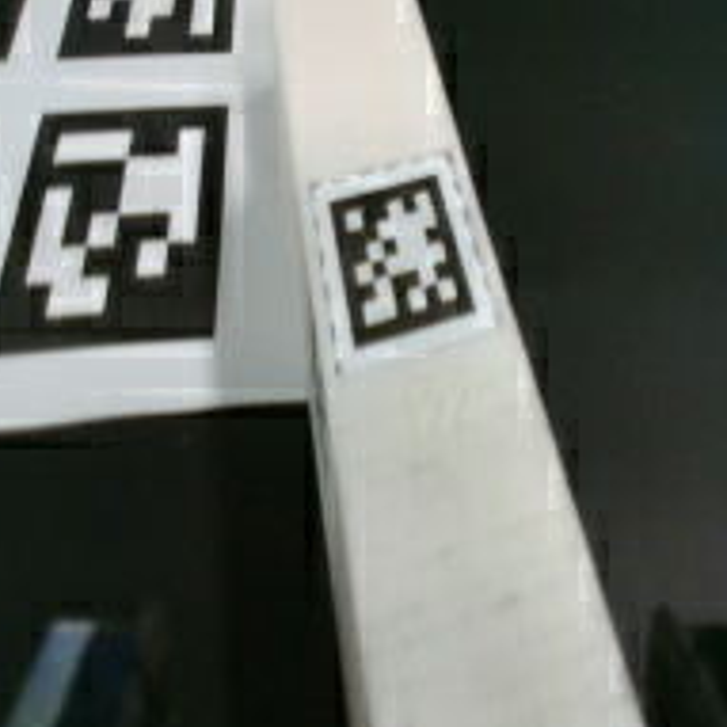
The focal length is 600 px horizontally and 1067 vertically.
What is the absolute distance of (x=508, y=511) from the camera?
80 millimetres

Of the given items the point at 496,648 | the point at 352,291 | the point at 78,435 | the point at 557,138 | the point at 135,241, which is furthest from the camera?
the point at 557,138

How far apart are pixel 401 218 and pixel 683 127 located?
4.07 inches

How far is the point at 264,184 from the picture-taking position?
0.149 m

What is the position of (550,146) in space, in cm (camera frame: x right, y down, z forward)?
(4.9, -3.2, 15.8)

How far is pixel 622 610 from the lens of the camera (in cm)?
10.7

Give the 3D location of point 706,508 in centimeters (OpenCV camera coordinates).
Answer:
(6.6, 1.6, 11.6)

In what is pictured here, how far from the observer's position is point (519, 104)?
0.165m

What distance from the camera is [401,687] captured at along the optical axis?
0.070 meters

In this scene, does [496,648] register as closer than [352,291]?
Yes

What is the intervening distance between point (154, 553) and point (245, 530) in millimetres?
16

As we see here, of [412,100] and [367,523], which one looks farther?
[412,100]

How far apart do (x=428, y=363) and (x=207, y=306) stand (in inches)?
2.43

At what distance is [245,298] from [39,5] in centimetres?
9.5

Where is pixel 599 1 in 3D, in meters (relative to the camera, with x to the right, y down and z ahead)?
(0.074, -0.064, 0.188)

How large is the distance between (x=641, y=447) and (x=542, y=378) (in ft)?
0.068

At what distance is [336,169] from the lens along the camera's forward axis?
108mm

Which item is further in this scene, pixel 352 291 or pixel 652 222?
pixel 652 222

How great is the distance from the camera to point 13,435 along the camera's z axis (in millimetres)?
118

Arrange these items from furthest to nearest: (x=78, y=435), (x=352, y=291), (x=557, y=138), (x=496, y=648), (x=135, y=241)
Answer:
1. (x=557, y=138)
2. (x=135, y=241)
3. (x=78, y=435)
4. (x=352, y=291)
5. (x=496, y=648)

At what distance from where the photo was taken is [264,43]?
6.79 inches

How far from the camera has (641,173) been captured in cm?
15.5

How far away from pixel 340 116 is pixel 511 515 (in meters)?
0.057
